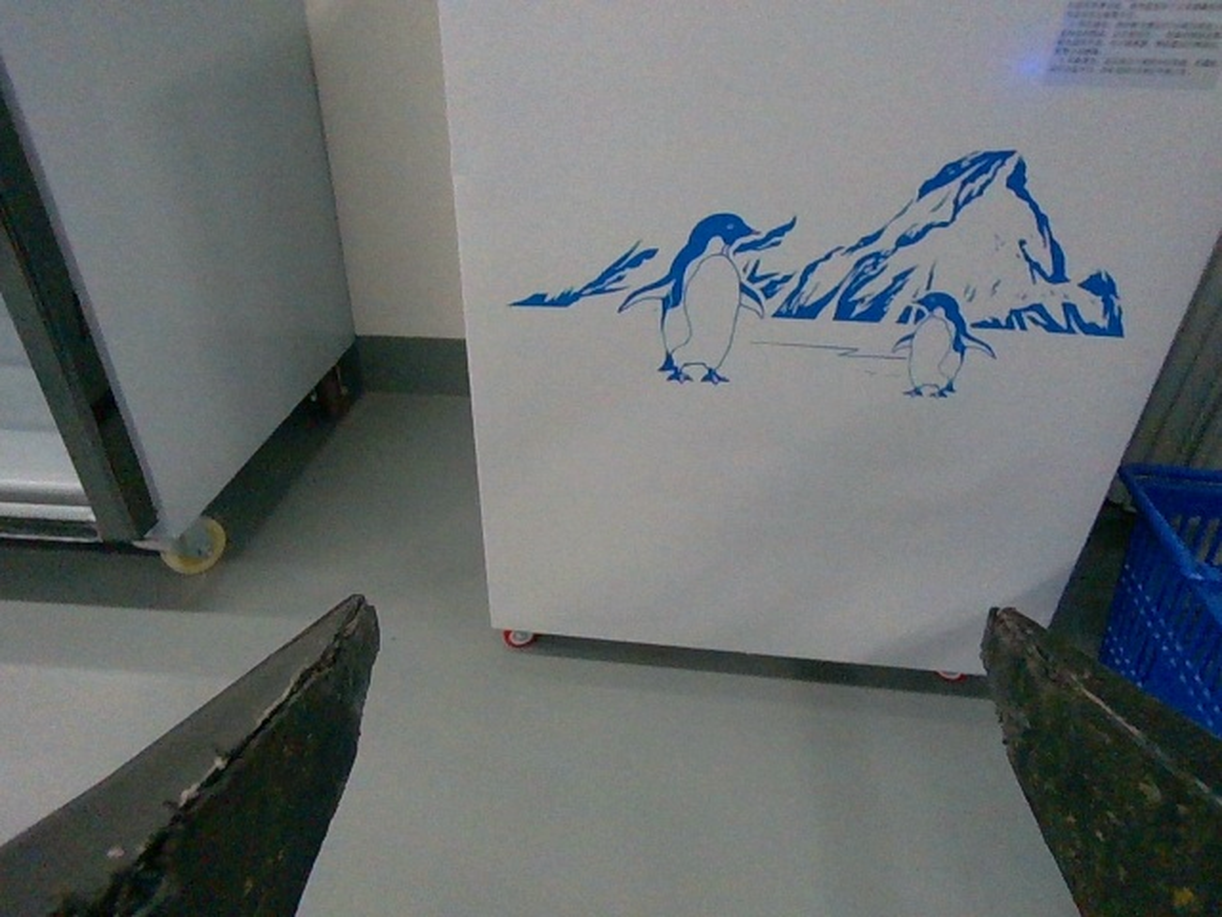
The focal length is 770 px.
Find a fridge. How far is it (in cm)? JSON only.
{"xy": [829, 277], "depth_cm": 51.1}
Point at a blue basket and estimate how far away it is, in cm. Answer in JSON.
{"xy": [1165, 625], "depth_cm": 64.0}
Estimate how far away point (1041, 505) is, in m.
0.593
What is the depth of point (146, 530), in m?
0.745
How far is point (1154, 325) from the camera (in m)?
0.503
